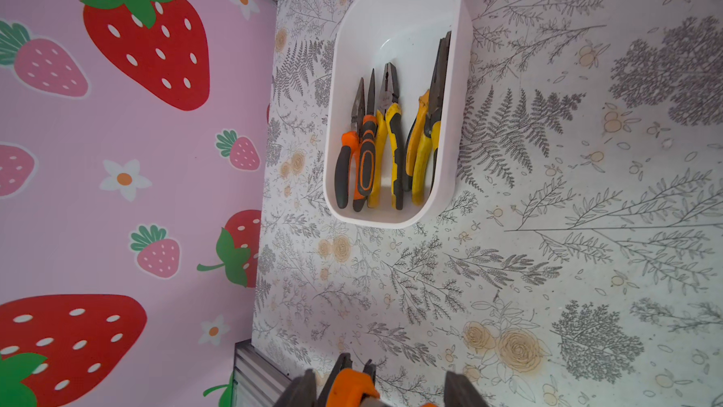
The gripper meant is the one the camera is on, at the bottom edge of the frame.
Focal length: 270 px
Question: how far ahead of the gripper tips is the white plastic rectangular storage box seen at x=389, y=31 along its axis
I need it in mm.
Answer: 364 millimetres

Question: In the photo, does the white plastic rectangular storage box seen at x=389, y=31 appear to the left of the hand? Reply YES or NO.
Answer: NO

